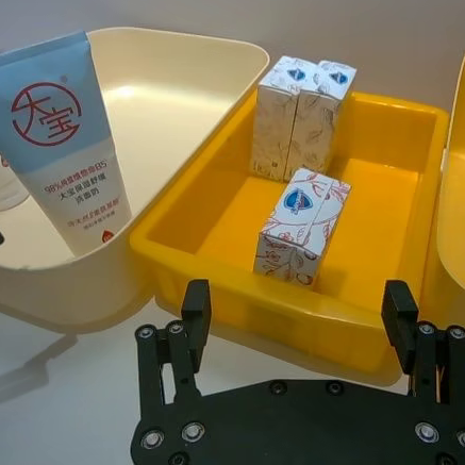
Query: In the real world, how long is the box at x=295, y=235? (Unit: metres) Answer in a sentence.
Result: The estimate for the length of the box at x=295, y=235 is 0.066 meters.
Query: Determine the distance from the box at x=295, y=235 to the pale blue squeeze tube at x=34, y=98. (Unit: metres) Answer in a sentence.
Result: The vector from the box at x=295, y=235 to the pale blue squeeze tube at x=34, y=98 has a length of 0.166 meters.
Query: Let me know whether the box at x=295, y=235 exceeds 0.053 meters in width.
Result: no
